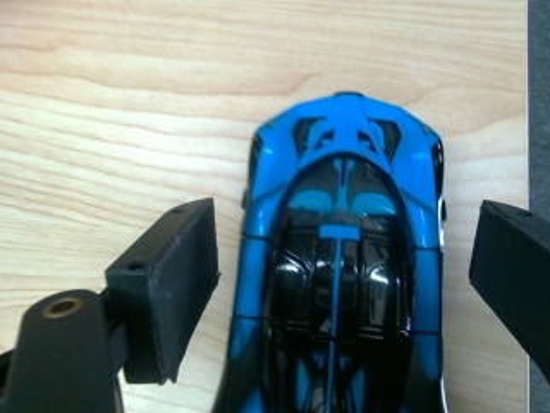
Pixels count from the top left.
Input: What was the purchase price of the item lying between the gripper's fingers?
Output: The purchase price cannot be determined from the photo.
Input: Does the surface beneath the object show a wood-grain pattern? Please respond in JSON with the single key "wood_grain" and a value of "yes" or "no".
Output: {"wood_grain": "yes"}
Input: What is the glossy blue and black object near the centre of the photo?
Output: It is a toy car.
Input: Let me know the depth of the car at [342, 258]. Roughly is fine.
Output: Around 9 cm
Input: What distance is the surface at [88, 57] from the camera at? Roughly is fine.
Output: Around 19 cm
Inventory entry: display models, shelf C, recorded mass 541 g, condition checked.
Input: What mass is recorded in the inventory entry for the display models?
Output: The recorded mass is 541 g.
